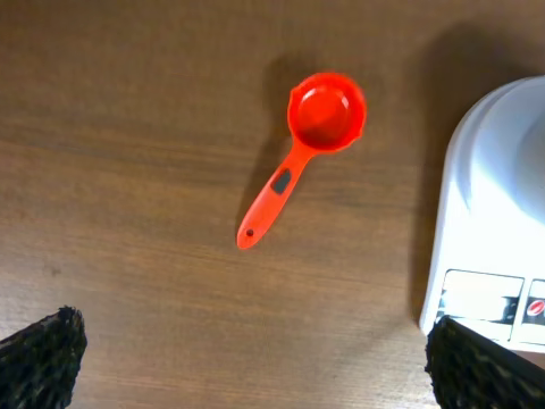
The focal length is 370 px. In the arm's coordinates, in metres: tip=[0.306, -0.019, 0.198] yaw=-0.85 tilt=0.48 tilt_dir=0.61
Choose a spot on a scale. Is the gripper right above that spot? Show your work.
Scale: pixel (523, 284)
Where the gripper would land: (246, 251)
Gap right in the picture: about 0.226 m
Gap up in the picture: about -0.025 m
Picture right, in the arm's axes = (cos(yaw), sin(yaw)) = (cos(-0.85), sin(-0.85)) = (0.660, -0.751)
Picture up, in the arm's axes = (-sin(yaw), cos(yaw)) = (0.751, 0.660)
Move = gap right * picture right + gap up * picture up = 0.226 * (0.660, -0.751) + (-0.025) * (0.751, 0.660) = (0.130, -0.186) m
New position = tip + move = (0.306, -0.019) + (0.130, -0.186) = (0.436, -0.205) m
Distance to move = sqrt(0.130^2 + (-0.186)^2) = 0.227 m
Lined up (within 0.02 m)? 0.227 >= 0.02, so no
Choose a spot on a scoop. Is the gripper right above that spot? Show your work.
Scoop: pixel (326, 107)
Where the gripper would land: (246, 251)
Gap right in the picture: about 0.063 m
Gap up in the picture: about 0.117 m
Picture right, in the arm's axes = (cos(yaw), sin(yaw)) = (cos(-0.85), sin(-0.85)) = (0.660, -0.751)
Picture up, in the arm's axes = (-sin(yaw), cos(yaw)) = (0.751, 0.660)
Move = gap right * picture right + gap up * picture up = 0.063 * (0.660, -0.751) + 0.117 * (0.751, 0.660) = (0.129, 0.030) m
New position = tip + move = (0.306, -0.019) + (0.129, 0.030) = (0.435, 0.011) m
Distance to move = sqrt(0.129^2 + 0.030^2) = 0.132 m
Lined up (within 0.02 m)? 0.132 >= 0.02, so no
